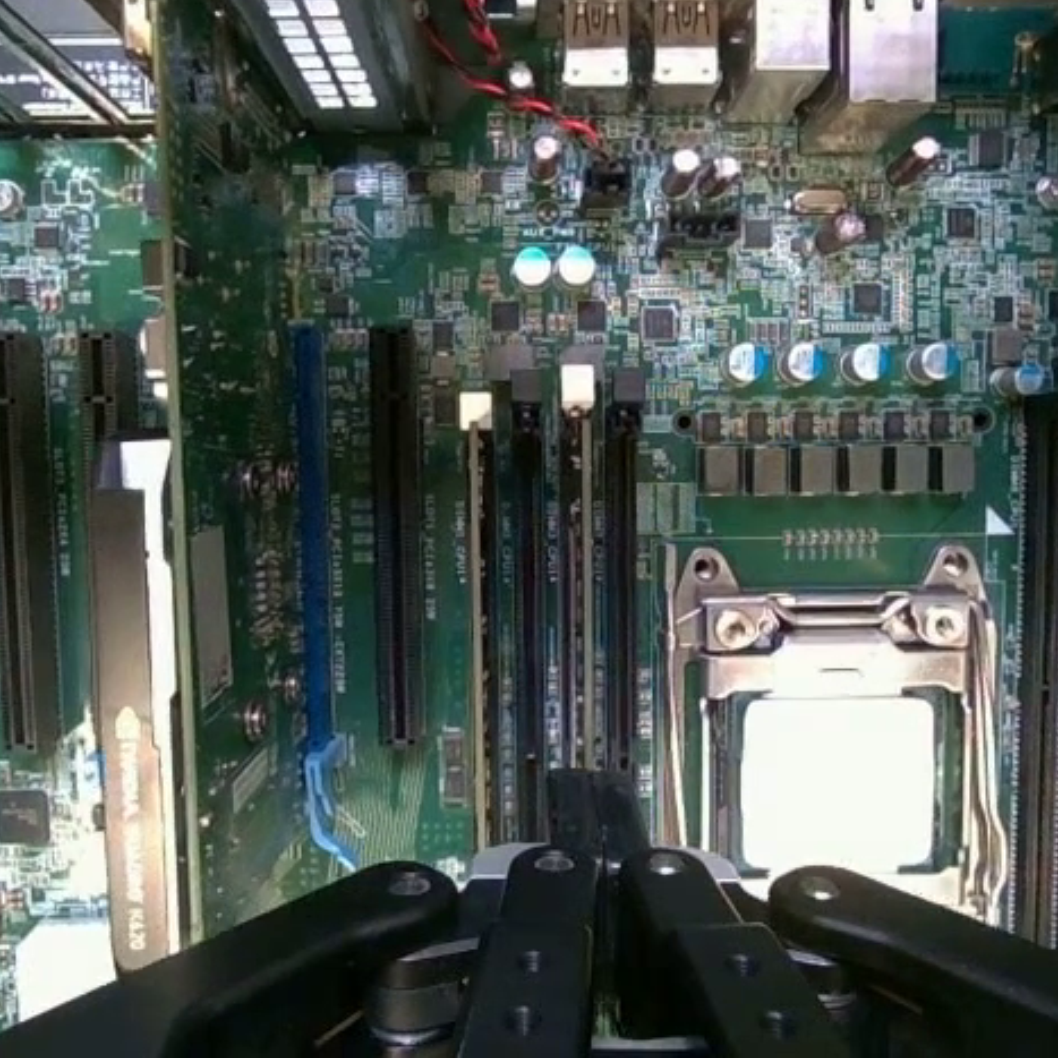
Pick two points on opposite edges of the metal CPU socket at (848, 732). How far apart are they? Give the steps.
Physical span ≈ 6.7 cm
Opposite edges: (701, 734), (996, 731)
Span in the image = sqrt((996 - 701)^2 + (734 - 731)^2) = 295 px
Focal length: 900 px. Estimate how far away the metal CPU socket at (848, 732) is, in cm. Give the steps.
Distance = focal length * physical span / span in the image = 900 * 6.7 / 295 = 20.4 cm
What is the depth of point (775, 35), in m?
0.165
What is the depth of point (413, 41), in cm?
16.2
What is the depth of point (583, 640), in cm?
19.6
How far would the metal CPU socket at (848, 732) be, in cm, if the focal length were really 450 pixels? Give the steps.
Distance = focal length * physical span / span in the image = 450 * 6.7 / 295 = 10.2 cm
